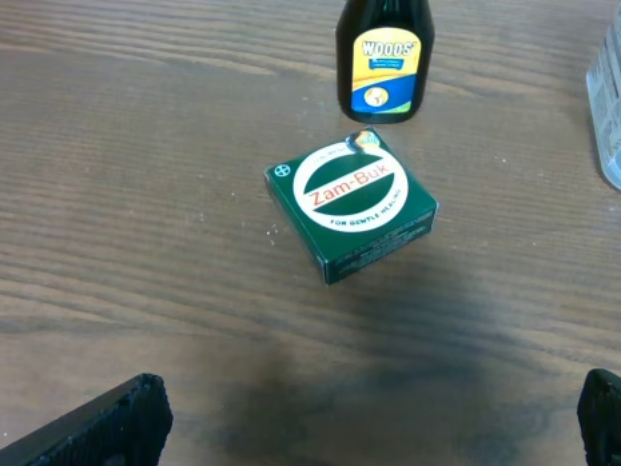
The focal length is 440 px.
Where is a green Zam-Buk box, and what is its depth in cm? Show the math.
Pixel: (358, 207)
Endpoints: (296, 228), (405, 169)
Size in pixels = sqrt((405 - 296)^2 + (228 - 169)^2) = 124 px
Real size: about 6.3 cm
Distance from the camera = focal length * real size / size in pixels = 440 * 6.3 / 124 = 22.4 cm
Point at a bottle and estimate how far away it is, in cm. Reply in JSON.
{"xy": [385, 28], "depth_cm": 21.9}
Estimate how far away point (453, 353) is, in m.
0.199
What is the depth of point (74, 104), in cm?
27.3
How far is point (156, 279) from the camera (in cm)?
21.3
